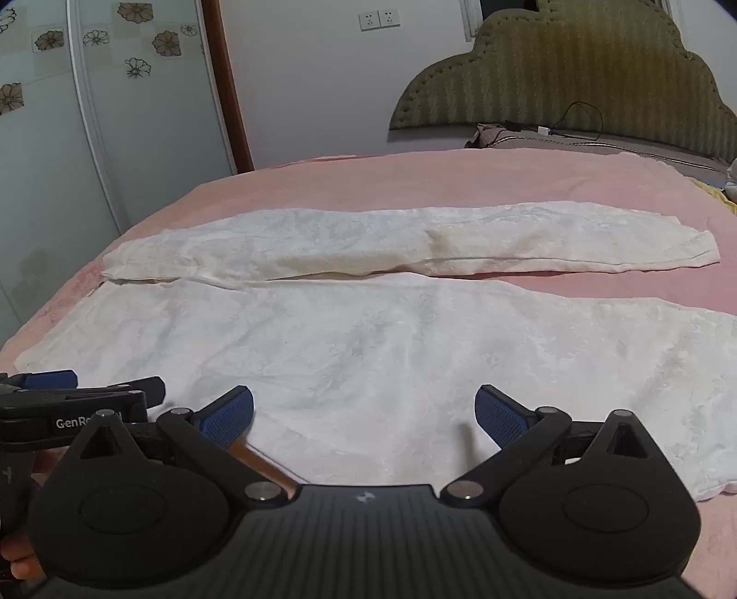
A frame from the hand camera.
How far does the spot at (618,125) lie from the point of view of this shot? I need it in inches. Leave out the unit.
42.8
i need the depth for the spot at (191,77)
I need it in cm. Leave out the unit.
116.2
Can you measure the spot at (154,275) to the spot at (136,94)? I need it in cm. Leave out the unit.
114.0
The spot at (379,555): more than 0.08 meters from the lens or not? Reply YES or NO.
NO.
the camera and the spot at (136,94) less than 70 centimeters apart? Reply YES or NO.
NO.
